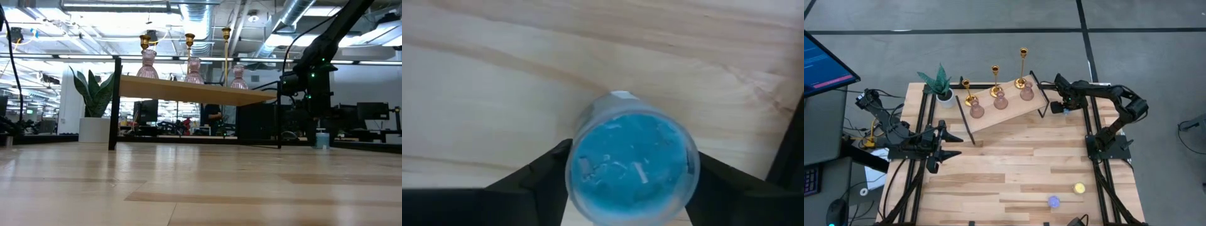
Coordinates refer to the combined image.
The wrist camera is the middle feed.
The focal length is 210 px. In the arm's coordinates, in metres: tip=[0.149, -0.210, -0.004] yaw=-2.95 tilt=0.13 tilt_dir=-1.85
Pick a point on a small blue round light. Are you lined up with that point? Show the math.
Small blue round light: at (631, 159)
Spot straight below the gripper: (623, 148)
Error right in the image ≈ -0.001 m
Error up in the image ≈ 0.008 m, ignoring height (the point only appears below the landing spot because of the viewpoint)
Image right, in the arm's axes = (cos(yaw), sin(yaw)) = (cos(-2.95), sin(-2.95)) = (-0.982, -0.190)
Image up, in the arm's axes = (-sin(yaw), cos(yaw)) = (0.190, -0.982)
Move = error right × image right + error up × image up = -0.001 × (-0.982, -0.190) + 0.008 × (0.190, -0.982) = (0.003, -0.008) m
Goal = tip + move = (0.149, -0.210) + (0.003, -0.008) = (0.152, -0.218) m
Distance to move = √(0.003² + (-0.008)²) = 0.009 m
Lined up (within 0.02 m)? 0.009 < 0.02, so yes
